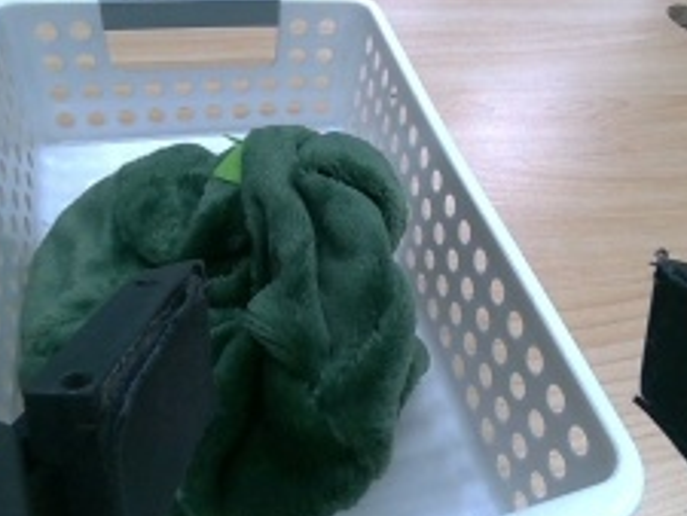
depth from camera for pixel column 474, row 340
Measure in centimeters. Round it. 24cm
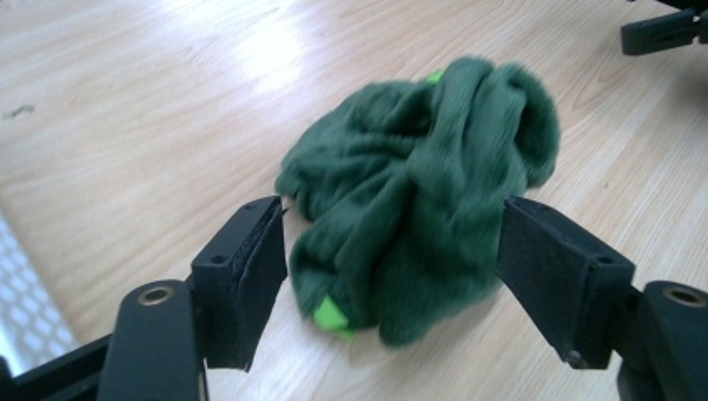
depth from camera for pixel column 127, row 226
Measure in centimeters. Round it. 22cm
